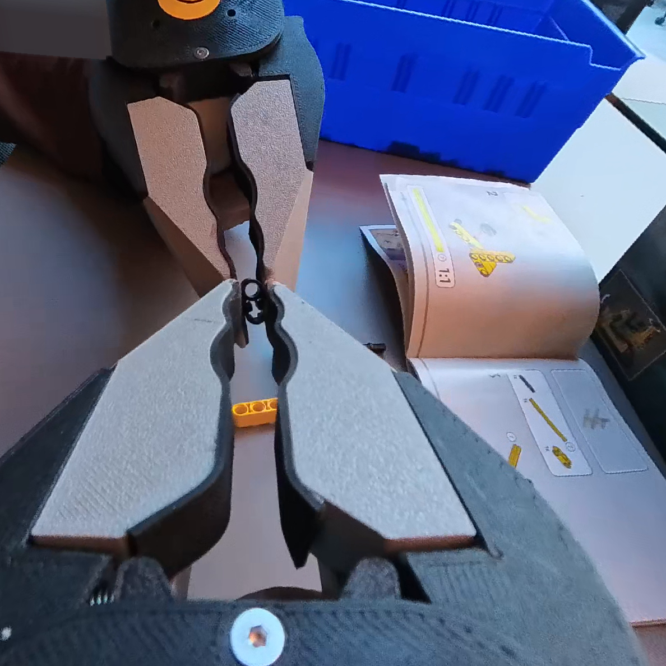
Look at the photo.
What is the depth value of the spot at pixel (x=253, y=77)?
180 millimeters
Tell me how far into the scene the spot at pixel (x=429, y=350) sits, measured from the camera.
247 millimeters
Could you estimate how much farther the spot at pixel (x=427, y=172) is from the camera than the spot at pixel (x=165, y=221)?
236 millimeters
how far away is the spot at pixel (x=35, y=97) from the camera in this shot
257 millimeters
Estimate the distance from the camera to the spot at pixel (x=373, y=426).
85 millimeters
